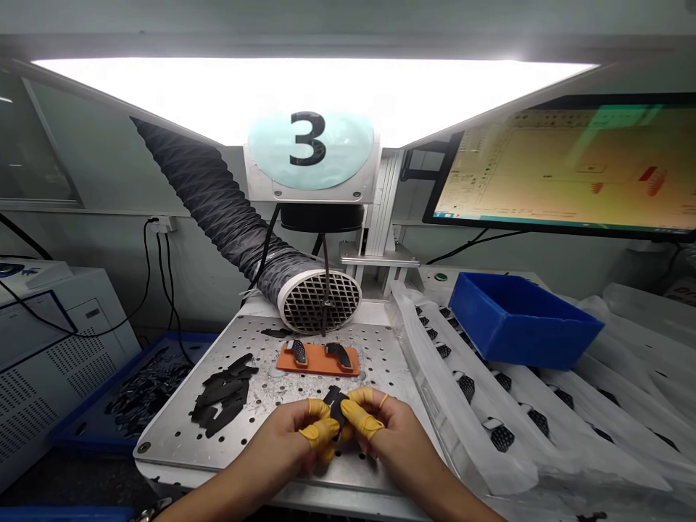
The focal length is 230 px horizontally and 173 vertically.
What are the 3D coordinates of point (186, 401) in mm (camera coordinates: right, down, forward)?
(-206, 238, 264)

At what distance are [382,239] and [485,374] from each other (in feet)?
1.14

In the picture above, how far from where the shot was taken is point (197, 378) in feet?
0.98

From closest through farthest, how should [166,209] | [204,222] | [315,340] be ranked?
[315,340] → [204,222] → [166,209]

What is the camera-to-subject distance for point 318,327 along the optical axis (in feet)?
1.38

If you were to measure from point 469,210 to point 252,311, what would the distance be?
0.53m

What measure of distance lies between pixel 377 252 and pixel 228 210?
37.2 cm

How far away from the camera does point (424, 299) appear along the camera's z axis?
1.721ft

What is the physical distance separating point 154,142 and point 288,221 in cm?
49.0

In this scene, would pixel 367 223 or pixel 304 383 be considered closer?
pixel 304 383

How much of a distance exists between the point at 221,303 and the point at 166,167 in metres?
1.04

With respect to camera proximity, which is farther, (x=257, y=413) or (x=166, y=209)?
(x=166, y=209)

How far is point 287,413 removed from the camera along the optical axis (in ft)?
0.72

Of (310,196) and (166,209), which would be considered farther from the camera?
(166,209)

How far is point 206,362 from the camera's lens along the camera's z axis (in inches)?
12.95

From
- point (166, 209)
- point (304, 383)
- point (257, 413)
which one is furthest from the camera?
point (166, 209)

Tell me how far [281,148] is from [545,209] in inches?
20.23

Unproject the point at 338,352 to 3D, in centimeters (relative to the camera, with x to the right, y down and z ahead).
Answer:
(-1.7, 19.1, 36.5)

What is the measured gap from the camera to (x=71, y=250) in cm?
91.1

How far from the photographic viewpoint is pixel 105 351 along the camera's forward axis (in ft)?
2.48

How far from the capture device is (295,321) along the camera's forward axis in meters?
0.39

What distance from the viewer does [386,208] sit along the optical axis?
0.49 metres

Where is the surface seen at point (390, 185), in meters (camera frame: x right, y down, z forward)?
(0.083, -0.202, 0.473)
